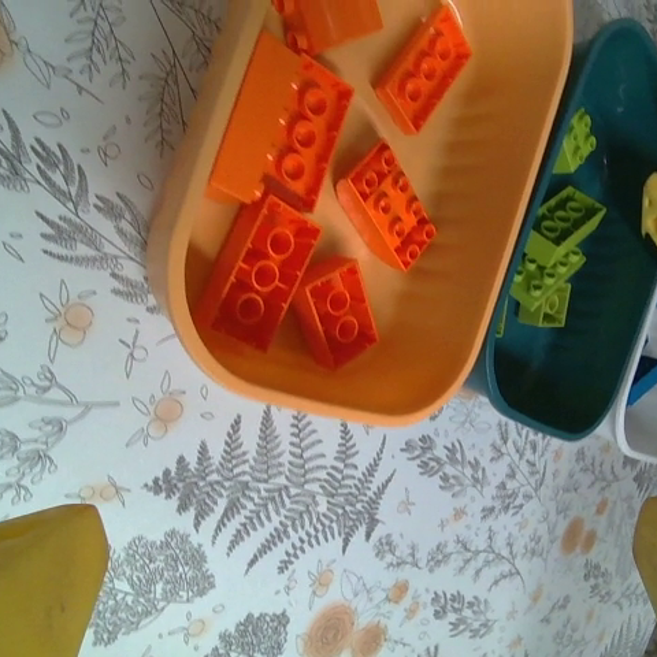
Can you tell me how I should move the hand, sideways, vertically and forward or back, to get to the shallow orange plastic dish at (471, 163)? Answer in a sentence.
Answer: The shallow orange plastic dish at (471, 163) is 6.0 cm to the right, 2.6 cm up and 23.8 cm forward.
